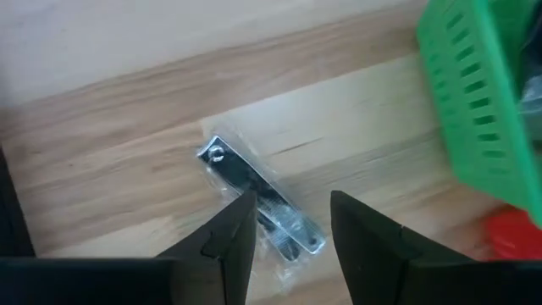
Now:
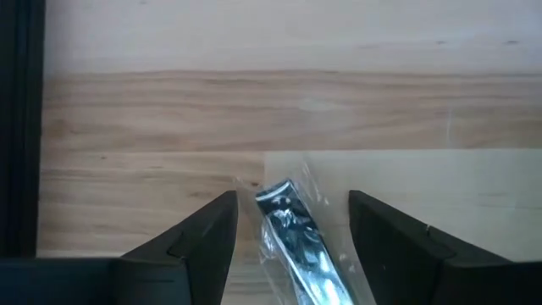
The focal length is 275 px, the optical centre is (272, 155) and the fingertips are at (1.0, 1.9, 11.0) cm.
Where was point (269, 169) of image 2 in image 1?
[205, 132]
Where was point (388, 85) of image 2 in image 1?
[273, 47]
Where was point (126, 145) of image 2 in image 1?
[86, 148]
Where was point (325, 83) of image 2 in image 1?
[229, 57]
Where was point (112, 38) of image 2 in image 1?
[45, 66]
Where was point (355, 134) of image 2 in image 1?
[259, 88]
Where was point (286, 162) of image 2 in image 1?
[216, 122]
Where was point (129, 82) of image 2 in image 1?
[72, 98]
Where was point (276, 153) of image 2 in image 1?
[207, 118]
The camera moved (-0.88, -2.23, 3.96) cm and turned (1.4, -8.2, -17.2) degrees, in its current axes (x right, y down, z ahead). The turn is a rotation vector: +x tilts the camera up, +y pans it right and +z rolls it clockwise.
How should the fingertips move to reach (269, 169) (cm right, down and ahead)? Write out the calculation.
Same point in image 1: (205, 132)
Lens distortion: small
Without the rotation = (205, 132) rotated by (-1.4, 8.2, 17.2) degrees = (254, 127)
Disparity in y = 127 - 169 = -42 px
Pixels from centre = 127 - 155 = -28 px
Depth = (focal length * move down - pixels from centre * move ahead) / disparity = (275 * (-2.23) - (-28) * 3.96) / (-42) = (-613.25 - (-110.88)) / (-42) = -502.37 / (-42) = 12.0 cm
Right of the camera = (x - centre x) * depth / focal length = (269 - 272) * 12.0 / 275 = -0.1 cm
Down from the camera = (y - centre y) * depth / focal length = (169 - 155) * 12.0 / 275 = 0.6 cm
From the fingertips = (right, down, depth) - fingertips = (-0.1, 0.6, 12.0) - (1.0, 1.9, 11.0) = (-1.1, -1.3, 1.0) cm
If I closed now, would that point be between the fingertips? maybe
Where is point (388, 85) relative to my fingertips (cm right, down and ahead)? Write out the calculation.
Same point in image 1: (273, 47)
Lens distortion: small
Without the rotation = (273, 47) rotated by (-1.4, 8.2, 17.2) degrees = (343, 64)
Disparity in x = 343 - 388 = -45 px
Pixels from centre = 343 - 272 = 71 px
Depth = (focal length * move right - pixels from centre * move ahead) / disparity = (275 * (-0.88) - 71 * 3.96) / (-45) = (-242 - 281.16) / (-45) = -523.16 / (-45) = 11.6 cm
Right of the camera = (x - centre x) * depth / focal length = (388 - 272) * 11.6 / 275 = 4.9 cm
Down from the camera = (y - centre y) * depth / focal length = (85 - 155) * 11.6 / 275 = -3.0 cm
From the fingertips = (right, down, depth) - fingertips = (4.9, -3.0, 11.6) - (1.0, 1.9, 11.0) = (3.9, -4.9, 0.6) cm
If I closed now, would that point be between the fingertips? no
